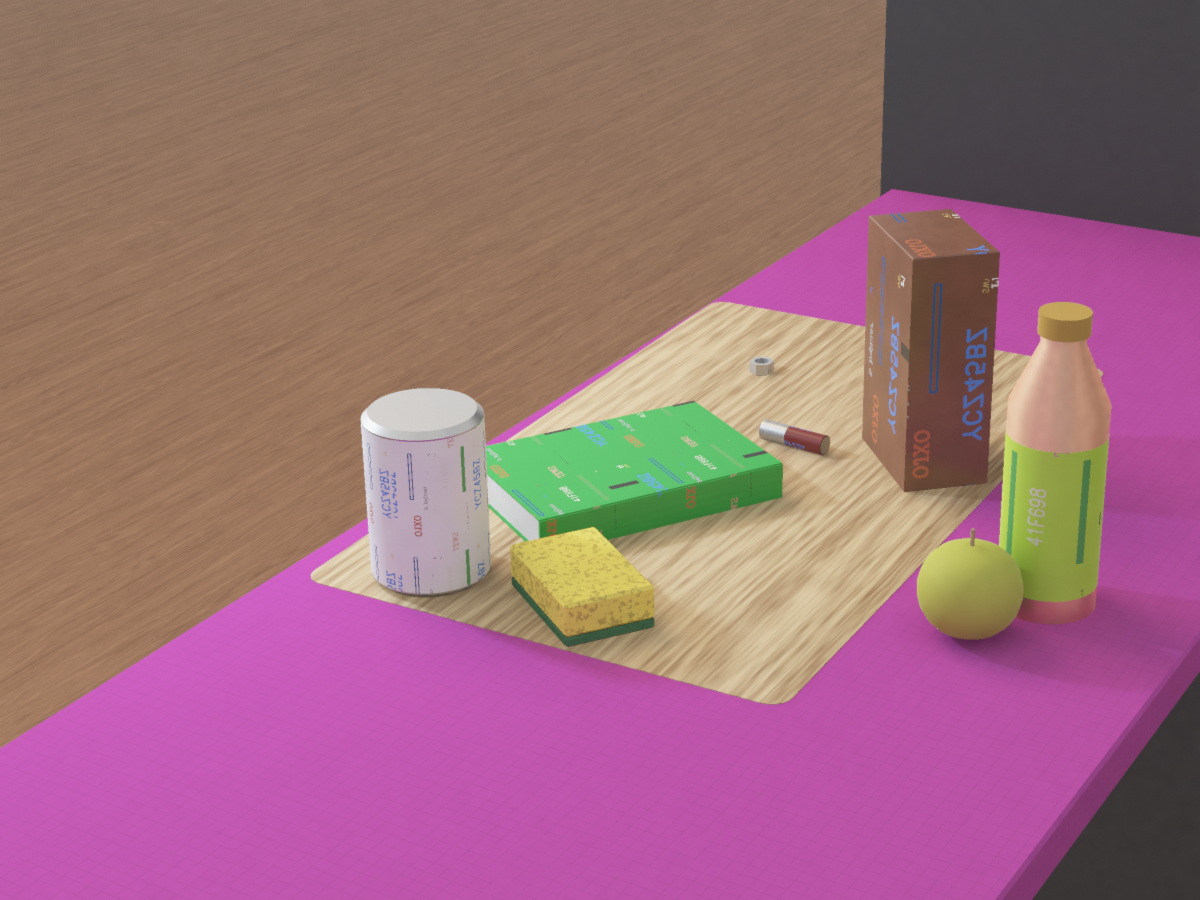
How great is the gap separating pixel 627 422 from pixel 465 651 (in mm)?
287

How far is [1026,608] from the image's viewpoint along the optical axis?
4.260ft

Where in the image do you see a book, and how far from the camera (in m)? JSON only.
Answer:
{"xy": [628, 474], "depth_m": 1.440}

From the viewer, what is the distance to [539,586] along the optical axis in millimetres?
1306

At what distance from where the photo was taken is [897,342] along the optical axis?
144.4cm

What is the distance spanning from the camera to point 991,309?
4.665 ft

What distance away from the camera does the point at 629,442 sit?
4.876 ft

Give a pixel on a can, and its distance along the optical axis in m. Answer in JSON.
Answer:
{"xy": [426, 491], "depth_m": 1.310}

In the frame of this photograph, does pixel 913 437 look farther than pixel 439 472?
Yes

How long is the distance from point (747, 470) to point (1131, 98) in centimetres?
67.1

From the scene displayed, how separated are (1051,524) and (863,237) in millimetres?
708

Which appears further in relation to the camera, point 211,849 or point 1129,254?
point 1129,254

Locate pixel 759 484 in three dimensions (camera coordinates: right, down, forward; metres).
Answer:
(0.104, 0.023, 1.448)

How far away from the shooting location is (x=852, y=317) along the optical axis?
1762 millimetres

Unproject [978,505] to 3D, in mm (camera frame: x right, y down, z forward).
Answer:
(247, 36, 1445)

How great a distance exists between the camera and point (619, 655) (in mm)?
1274

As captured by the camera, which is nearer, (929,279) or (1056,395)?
(1056,395)

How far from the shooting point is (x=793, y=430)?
1527 millimetres

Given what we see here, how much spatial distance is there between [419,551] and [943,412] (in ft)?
1.191
